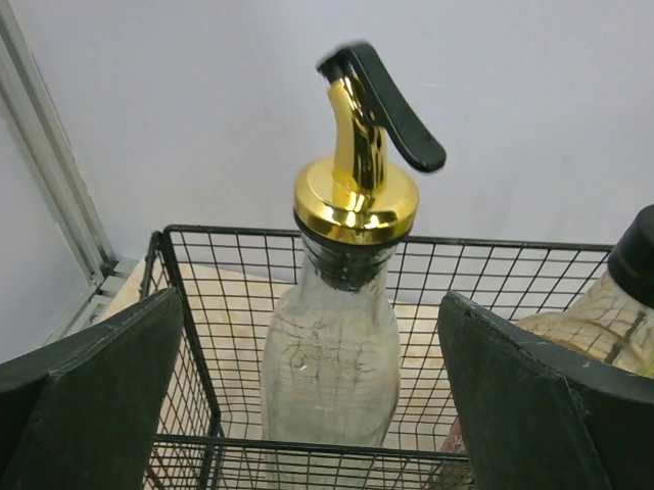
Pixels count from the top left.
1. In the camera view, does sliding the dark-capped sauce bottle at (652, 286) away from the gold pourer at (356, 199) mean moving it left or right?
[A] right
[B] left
A
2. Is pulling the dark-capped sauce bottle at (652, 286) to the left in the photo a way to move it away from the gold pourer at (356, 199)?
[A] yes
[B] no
B
